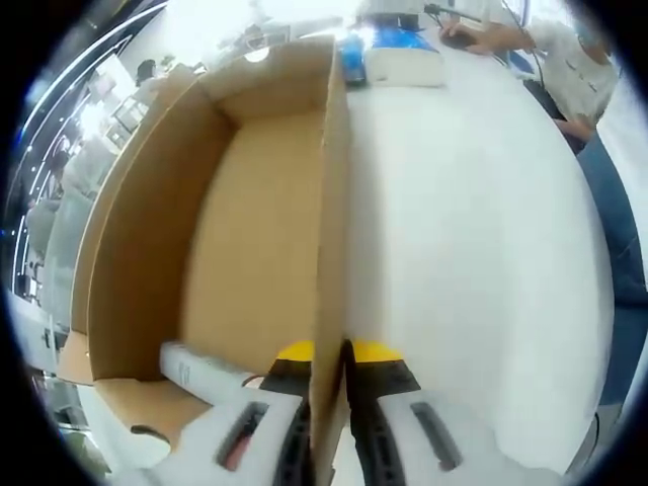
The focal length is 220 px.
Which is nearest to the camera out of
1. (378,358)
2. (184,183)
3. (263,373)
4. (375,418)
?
(375,418)

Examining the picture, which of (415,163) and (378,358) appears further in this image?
(415,163)

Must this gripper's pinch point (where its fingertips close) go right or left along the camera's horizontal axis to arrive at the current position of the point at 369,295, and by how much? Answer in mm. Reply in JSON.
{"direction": "right", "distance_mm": 25}

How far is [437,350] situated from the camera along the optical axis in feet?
0.380

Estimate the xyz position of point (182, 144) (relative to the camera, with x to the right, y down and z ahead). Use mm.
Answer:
(-143, -96, 147)

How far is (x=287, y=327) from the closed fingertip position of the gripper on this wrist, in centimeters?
3.0

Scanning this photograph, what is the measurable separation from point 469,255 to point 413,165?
3.44 inches

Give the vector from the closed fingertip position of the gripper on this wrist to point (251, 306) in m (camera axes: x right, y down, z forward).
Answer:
(-0.057, -0.008, 0.016)

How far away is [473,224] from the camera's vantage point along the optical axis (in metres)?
0.139

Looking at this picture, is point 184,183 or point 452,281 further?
point 184,183

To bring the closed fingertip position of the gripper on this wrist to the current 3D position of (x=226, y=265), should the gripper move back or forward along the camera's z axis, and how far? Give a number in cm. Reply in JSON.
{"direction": "forward", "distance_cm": 3.0}

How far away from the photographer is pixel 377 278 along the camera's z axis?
5.50 inches

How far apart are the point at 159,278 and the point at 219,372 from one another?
91 millimetres

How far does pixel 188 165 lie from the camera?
159mm

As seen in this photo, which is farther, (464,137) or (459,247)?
(464,137)

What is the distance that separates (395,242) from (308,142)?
0.121 m

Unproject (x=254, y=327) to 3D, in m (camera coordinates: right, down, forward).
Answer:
(-0.056, 0.057, 0.135)

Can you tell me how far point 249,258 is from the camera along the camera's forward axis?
154 millimetres

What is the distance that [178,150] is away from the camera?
144 millimetres

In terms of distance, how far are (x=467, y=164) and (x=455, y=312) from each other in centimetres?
13.0

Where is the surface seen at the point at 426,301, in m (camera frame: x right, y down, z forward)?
(0.060, 0.036, 0.129)

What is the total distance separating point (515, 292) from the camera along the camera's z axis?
115 millimetres

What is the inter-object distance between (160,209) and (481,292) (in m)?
0.255

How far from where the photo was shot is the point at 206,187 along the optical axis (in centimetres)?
18.4

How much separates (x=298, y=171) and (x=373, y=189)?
6.5 centimetres

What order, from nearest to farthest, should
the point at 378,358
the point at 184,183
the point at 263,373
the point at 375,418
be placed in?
1. the point at 375,418
2. the point at 378,358
3. the point at 263,373
4. the point at 184,183

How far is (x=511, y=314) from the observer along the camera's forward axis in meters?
0.111
